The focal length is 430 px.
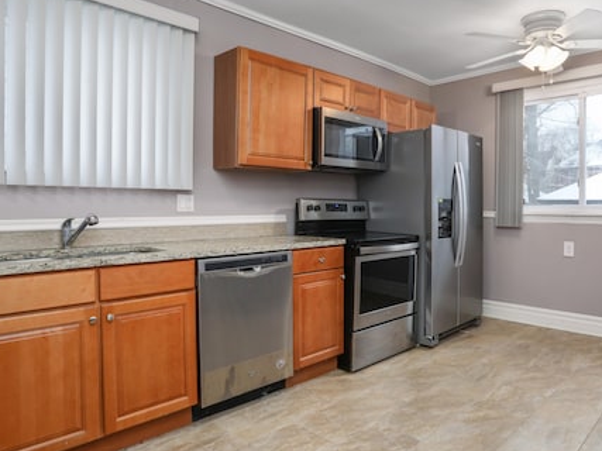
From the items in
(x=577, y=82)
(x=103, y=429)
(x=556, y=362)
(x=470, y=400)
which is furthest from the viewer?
(x=577, y=82)

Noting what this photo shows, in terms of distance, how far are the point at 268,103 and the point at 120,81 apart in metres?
0.86

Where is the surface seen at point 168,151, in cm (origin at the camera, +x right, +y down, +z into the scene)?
(-81, -47, 283)

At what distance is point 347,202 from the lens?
357cm

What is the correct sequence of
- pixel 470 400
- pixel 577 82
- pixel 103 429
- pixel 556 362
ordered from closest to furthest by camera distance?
pixel 103 429 < pixel 470 400 < pixel 556 362 < pixel 577 82

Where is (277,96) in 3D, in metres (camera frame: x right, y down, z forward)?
(-0.15, -0.87, 2.94)

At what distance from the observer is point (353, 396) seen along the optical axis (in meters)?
2.57

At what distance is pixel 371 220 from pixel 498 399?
1.77 m

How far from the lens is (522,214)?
3.85 m

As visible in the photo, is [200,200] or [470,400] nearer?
[470,400]

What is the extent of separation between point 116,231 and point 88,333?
2.55 feet

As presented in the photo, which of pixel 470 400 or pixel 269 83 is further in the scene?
pixel 269 83

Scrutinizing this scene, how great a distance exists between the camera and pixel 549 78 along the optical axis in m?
3.59

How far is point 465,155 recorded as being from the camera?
11.9 feet

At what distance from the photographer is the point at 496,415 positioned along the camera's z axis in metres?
2.24

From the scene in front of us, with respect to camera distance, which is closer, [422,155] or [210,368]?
[210,368]

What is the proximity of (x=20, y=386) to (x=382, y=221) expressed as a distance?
2.60 metres

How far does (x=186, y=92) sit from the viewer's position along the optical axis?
2.88 metres

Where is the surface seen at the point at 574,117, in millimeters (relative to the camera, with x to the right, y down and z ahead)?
(2454, -969, 3549)

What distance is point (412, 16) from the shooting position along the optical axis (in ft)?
10.0

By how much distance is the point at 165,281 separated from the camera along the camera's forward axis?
2214mm

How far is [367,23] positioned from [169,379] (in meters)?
2.76

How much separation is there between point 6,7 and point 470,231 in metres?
3.45
